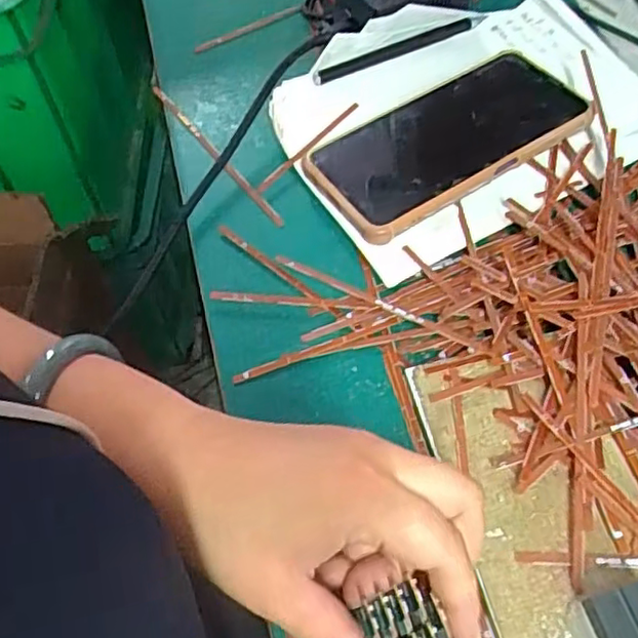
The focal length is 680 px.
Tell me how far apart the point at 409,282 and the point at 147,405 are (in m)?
0.160

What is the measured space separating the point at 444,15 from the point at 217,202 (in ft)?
0.644

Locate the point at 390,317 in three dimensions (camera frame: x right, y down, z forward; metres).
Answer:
(0.036, -0.001, 0.347)

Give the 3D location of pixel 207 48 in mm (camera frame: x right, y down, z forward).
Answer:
(-78, -190, 479)

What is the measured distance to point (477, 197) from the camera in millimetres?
379

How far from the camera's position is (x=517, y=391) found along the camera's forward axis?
31.1 centimetres

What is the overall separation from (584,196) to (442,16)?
15.7cm

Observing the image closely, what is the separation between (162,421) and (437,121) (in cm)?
24.6

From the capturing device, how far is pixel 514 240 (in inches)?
14.32

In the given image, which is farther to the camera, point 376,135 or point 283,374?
point 376,135

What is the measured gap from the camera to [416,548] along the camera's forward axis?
23.8 cm

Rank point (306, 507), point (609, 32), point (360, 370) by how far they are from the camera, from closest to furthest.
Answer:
point (306, 507)
point (360, 370)
point (609, 32)

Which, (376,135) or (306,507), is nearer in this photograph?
(306,507)

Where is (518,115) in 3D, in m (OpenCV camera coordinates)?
(0.116, -0.118, 0.396)

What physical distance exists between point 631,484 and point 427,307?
0.405ft

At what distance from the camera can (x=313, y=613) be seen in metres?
0.248

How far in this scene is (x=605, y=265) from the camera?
0.338 m

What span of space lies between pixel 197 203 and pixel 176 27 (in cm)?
17.7

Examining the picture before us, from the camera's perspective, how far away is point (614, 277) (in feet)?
1.102

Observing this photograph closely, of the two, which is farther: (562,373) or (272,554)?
(562,373)

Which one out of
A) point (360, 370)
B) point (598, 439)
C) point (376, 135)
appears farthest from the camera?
point (376, 135)

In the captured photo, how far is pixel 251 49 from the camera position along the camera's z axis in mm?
473

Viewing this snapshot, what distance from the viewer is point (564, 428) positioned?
29.9 cm
